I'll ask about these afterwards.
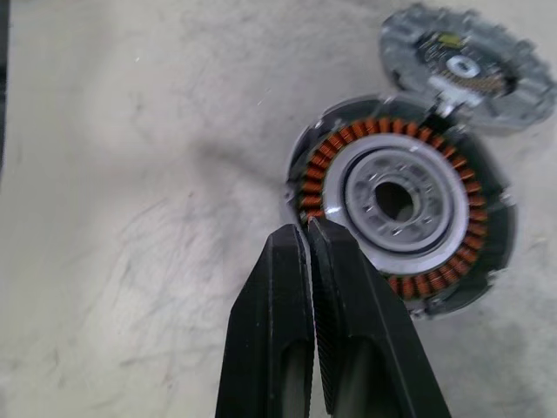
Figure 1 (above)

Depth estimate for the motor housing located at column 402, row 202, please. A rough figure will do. 14 centimetres
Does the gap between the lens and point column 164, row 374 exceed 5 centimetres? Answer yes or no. Yes
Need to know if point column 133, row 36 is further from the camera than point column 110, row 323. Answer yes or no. Yes
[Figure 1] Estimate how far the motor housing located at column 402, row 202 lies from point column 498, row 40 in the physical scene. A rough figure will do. 13 centimetres
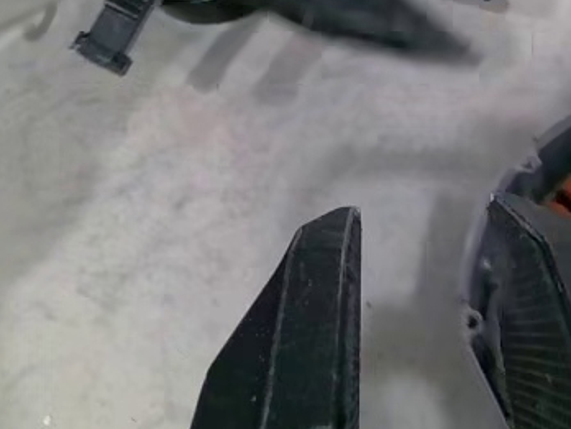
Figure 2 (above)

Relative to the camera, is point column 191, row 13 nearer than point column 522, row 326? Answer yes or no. No
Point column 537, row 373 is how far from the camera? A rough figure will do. 7 centimetres
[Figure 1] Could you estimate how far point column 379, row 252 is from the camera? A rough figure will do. 13 centimetres
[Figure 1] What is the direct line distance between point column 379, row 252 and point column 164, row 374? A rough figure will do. 9 centimetres
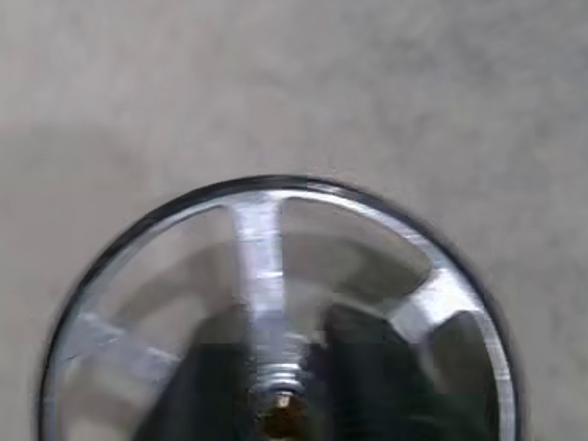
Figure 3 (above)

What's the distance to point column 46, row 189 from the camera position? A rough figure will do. 15 centimetres
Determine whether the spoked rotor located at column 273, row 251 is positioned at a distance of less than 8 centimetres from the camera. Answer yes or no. No
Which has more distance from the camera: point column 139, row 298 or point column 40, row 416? Point column 139, row 298
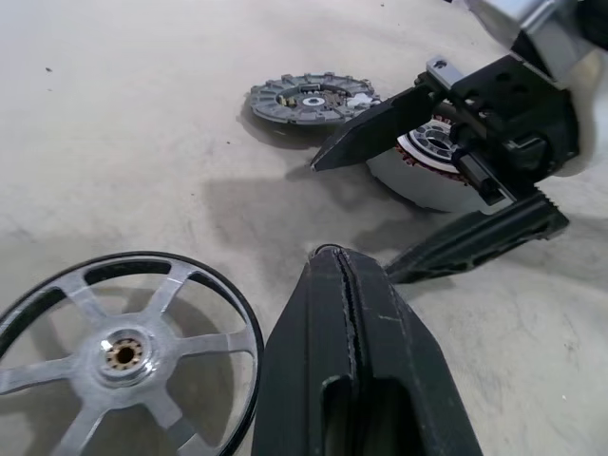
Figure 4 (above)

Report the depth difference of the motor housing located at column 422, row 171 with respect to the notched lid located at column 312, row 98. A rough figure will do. -5 centimetres
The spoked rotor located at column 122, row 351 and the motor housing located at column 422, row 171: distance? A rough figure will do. 17 centimetres
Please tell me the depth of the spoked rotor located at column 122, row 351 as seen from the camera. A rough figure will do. 11 centimetres
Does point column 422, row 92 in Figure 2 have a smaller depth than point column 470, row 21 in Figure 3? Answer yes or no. No
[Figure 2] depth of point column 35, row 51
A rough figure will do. 25 centimetres
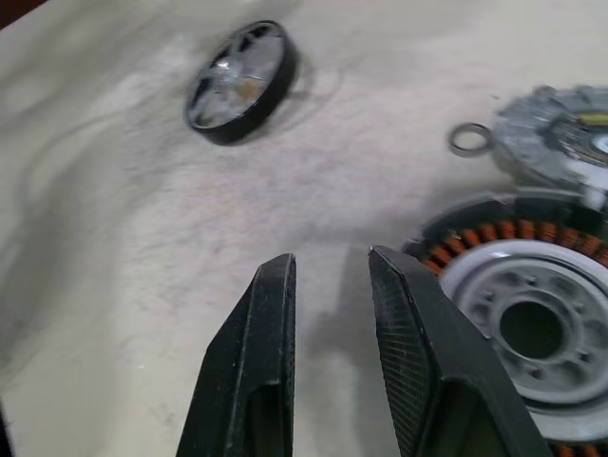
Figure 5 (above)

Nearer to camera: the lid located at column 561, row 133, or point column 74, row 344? The lid located at column 561, row 133
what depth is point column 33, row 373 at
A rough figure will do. 19 centimetres
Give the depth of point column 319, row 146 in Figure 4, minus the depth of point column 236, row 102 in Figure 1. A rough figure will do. 7 centimetres
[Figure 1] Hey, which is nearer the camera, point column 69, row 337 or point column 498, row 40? Point column 69, row 337
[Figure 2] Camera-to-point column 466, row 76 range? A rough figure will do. 17 centimetres
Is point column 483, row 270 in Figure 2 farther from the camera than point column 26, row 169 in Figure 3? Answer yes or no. No
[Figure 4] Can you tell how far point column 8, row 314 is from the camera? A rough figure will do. 11 centimetres
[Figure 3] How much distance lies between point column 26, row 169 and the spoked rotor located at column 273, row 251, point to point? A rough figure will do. 7 centimetres
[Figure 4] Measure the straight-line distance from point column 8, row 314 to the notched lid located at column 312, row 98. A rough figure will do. 21 centimetres
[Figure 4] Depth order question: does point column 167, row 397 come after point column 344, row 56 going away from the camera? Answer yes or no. No
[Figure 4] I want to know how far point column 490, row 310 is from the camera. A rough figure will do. 18 centimetres
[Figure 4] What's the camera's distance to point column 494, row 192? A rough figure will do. 17 centimetres
